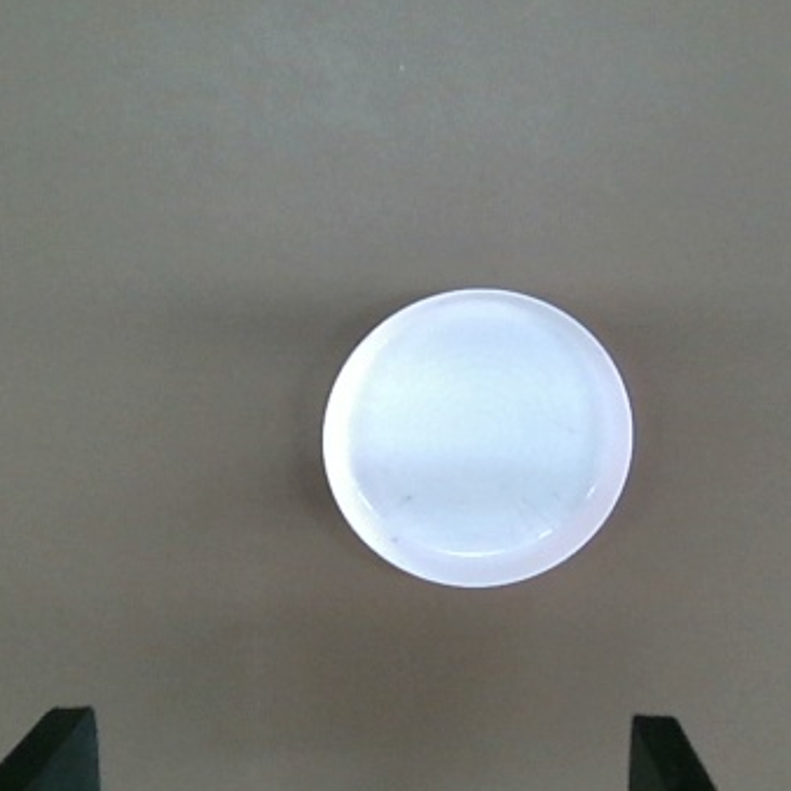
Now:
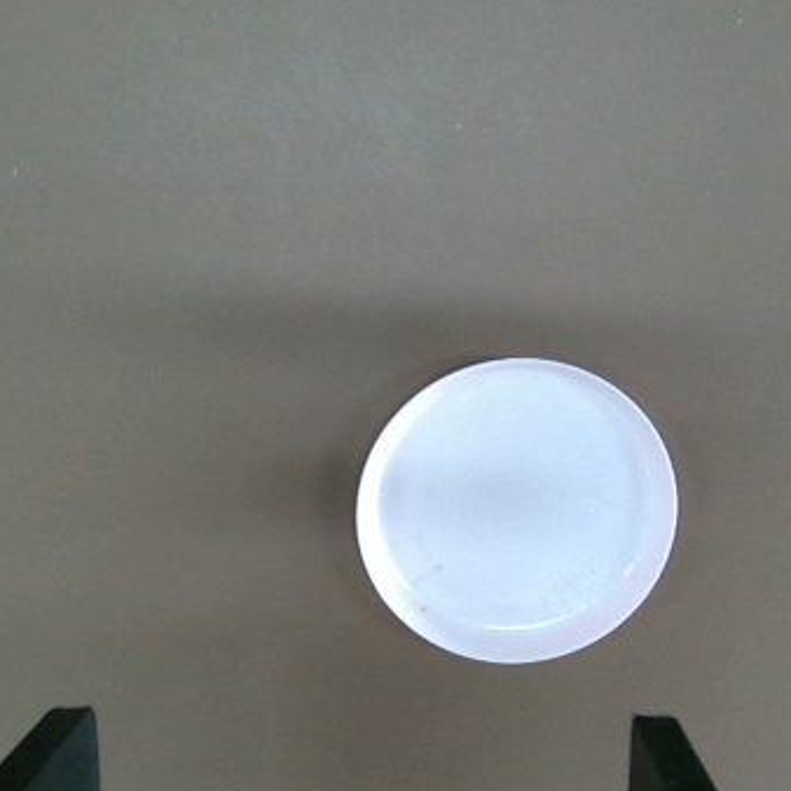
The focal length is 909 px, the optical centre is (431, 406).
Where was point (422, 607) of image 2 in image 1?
[393, 537]
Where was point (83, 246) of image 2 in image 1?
[49, 202]
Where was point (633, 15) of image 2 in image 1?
out of view
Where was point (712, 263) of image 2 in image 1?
[655, 190]
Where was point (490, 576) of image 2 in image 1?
[457, 505]
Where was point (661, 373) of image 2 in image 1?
[611, 300]
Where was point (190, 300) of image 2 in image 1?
[154, 249]
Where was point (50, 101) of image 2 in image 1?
[9, 63]
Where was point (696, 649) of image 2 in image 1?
[661, 569]
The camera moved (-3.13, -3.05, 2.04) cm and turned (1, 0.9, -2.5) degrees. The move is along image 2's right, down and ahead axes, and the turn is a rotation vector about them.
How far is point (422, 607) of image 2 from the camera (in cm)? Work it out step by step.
In image 1: (393, 537)
Lens distortion: small
Corrected for the turn = (393, 537) rotated by (-1, -0.9, 2.5) degrees = (373, 551)
Parallax in y = 551 - 607 = -56 px
Pixels from centre = 551 - 406 = 145 px
Depth = (focal length * move down - pixels from centre * move ahead) / parallax = (909 * (-3.05) - 145 * 2.04) / (-56) = (-2772.45 - 295.8) / (-56) = -3068.25 / (-56) = 54.8 cm
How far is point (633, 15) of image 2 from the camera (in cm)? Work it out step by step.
In image 1: out of view, so can't triangulate
Estimated depth ~ 47.6 cm
